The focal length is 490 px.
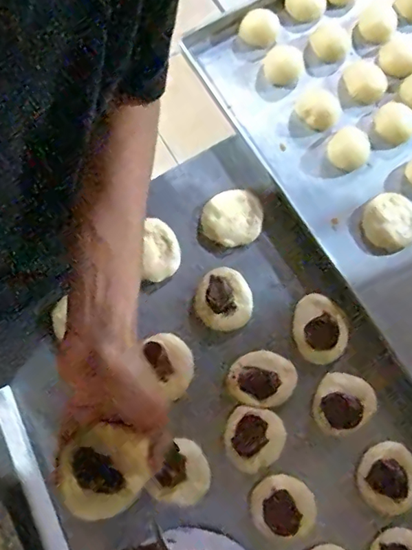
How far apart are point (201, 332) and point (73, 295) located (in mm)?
246

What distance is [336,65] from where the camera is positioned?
26.33 inches

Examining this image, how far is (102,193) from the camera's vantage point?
1.213 ft

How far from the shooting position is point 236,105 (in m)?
0.654

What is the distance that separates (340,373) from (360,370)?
25mm

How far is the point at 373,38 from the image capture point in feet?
2.272

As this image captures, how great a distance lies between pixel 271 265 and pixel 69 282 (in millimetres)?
308

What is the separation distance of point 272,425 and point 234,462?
0.058 meters

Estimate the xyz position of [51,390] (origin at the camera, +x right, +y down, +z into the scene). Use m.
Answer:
(-0.176, 0.131, 0.571)

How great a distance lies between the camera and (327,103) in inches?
25.61

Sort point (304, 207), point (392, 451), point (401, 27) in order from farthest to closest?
point (401, 27)
point (304, 207)
point (392, 451)

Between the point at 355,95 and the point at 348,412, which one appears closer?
the point at 348,412

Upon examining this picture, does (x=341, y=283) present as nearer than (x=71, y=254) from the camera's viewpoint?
No

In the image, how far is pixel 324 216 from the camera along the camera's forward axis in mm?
640

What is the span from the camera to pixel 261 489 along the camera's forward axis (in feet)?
1.833

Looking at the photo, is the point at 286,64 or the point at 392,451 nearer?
the point at 392,451

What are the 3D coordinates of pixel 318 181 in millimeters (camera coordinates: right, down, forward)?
(148, -124, 641)

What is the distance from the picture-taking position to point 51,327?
1.893 ft

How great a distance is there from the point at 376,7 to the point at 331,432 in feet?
1.948

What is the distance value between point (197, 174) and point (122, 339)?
0.332 meters

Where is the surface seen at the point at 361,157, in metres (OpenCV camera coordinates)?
(0.204, -0.155, 0.637)

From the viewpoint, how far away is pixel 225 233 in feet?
2.032

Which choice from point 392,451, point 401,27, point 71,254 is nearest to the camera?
point 71,254
